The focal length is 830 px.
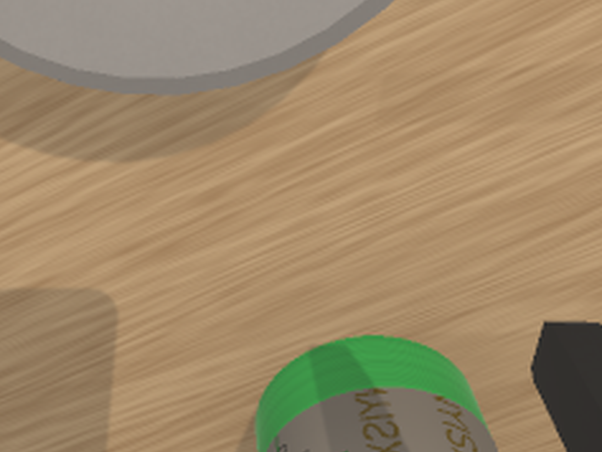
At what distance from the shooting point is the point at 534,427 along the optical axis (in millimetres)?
193

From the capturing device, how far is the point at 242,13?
0.101 m

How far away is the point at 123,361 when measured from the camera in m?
0.173

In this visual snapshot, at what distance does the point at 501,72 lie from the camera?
0.148 m

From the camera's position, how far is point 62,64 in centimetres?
10.2

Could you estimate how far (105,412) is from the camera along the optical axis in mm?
179

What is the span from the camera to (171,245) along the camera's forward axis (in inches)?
6.25
